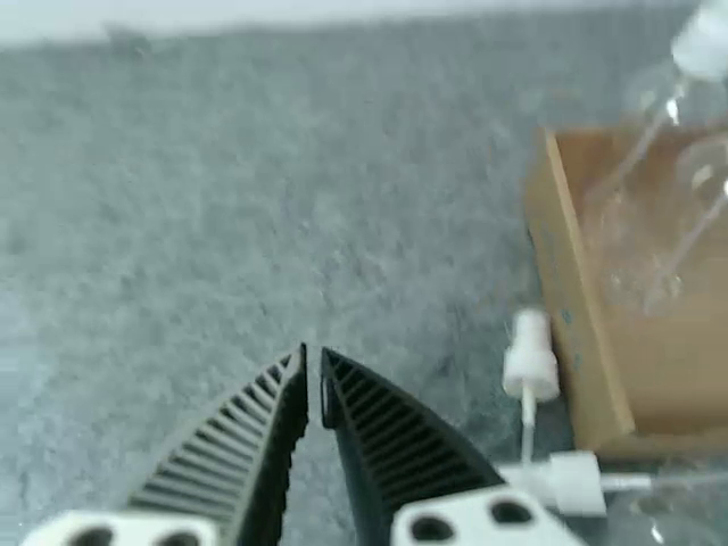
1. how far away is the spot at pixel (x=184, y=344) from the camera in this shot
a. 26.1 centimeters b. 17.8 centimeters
a
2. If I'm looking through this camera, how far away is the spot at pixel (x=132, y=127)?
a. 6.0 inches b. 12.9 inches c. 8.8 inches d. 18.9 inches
b
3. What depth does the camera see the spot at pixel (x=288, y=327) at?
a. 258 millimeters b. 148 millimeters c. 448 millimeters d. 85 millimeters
a
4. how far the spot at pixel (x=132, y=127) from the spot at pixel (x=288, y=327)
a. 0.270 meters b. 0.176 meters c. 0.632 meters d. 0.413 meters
b
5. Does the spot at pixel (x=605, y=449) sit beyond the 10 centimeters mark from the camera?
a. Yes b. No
a
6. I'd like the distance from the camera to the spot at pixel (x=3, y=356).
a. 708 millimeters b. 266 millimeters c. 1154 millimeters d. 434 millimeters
b
